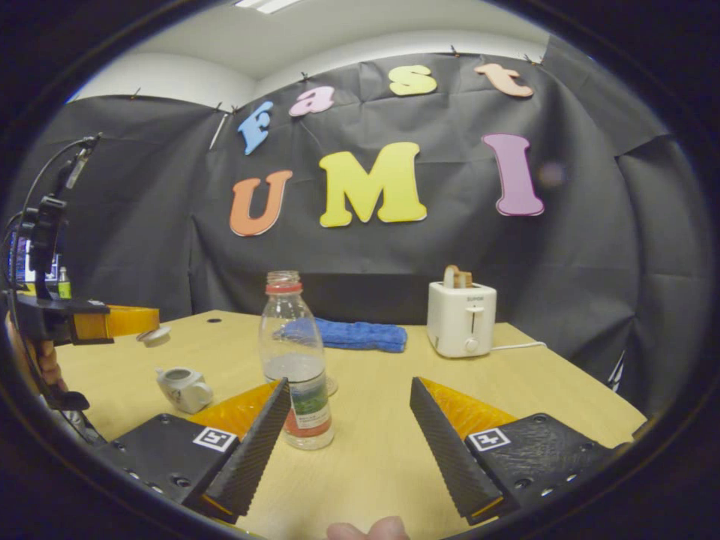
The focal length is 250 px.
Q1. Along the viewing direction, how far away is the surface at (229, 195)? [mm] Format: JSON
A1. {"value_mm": 1037}

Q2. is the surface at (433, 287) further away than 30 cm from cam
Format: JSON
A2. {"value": true}

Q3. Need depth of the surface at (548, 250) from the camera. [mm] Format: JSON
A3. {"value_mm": 528}

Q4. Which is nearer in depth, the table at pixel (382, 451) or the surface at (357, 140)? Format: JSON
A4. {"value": "table at pixel (382, 451)"}

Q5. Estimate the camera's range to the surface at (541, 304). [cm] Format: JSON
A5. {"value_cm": 55.0}

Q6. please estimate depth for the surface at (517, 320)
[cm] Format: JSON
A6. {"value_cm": 60.8}

